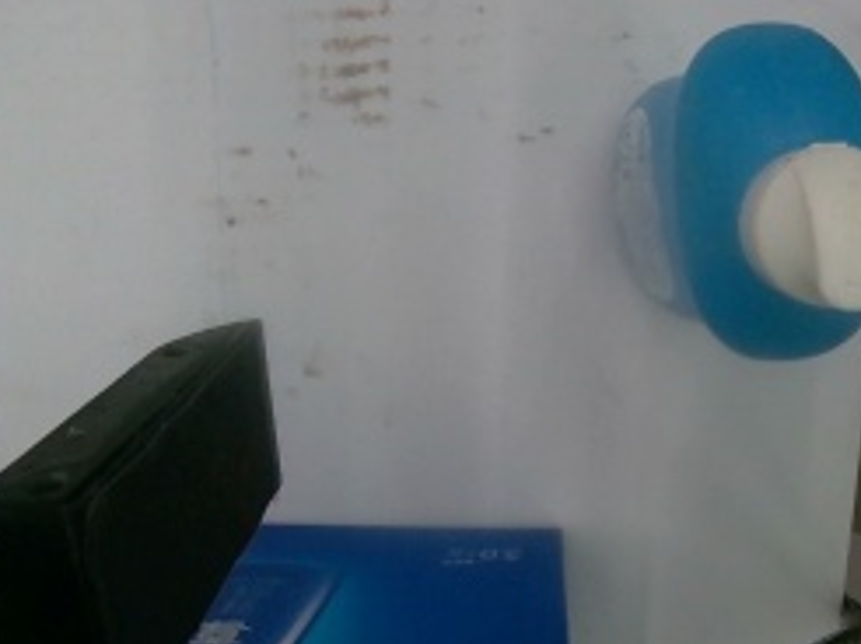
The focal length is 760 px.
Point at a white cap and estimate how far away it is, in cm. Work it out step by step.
Pixel: (827, 208)
Edge pixels: (827, 145), (827, 306)
Size in pixels = 306 - 145 = 161 px
Actual size ~ 3.4 cm
Depth = focal length * actual size / size in pixels = 760 * 3.4 / 161 = 16.0 cm
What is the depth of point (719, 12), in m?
0.332
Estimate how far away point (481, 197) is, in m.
0.342
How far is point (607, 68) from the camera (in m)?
0.335
